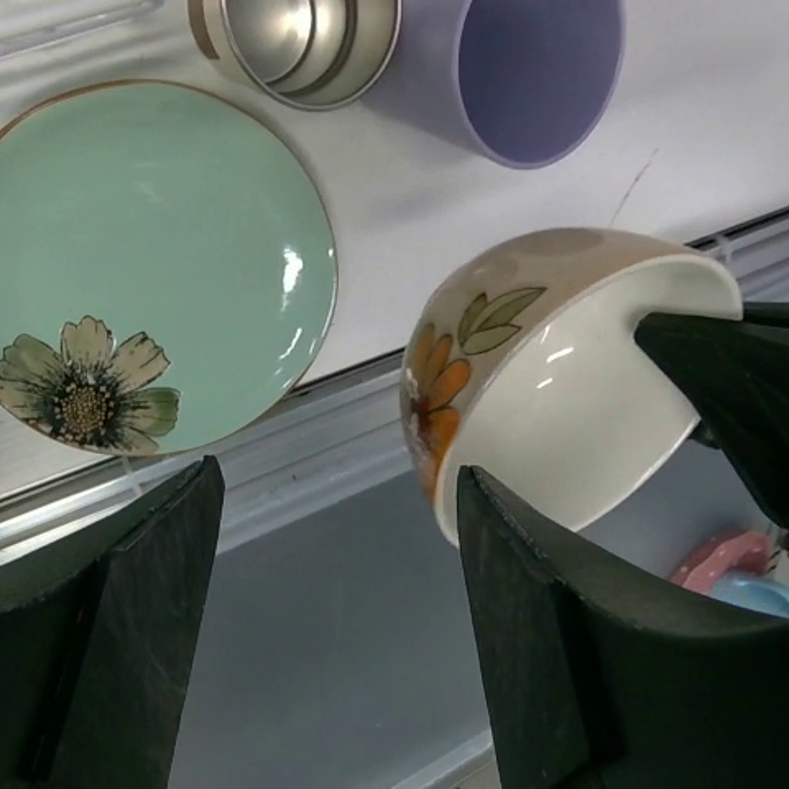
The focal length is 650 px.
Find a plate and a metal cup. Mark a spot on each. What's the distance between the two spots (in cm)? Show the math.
Plate: at (135, 263), depth ≈ 33.8 cm
Metal cup: at (296, 41), depth ≈ 33.3 cm
Difference in the image plane ≈ 14.3 cm
Depth difference = 33.8 - 33.3 = 0.5 cm
Distance = √(difference in the image plane² + depth difference²) = √(14.3² + 0.5²) = 14.3 cm
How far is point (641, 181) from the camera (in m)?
0.48
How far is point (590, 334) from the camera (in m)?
0.24
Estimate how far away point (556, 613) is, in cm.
7.5
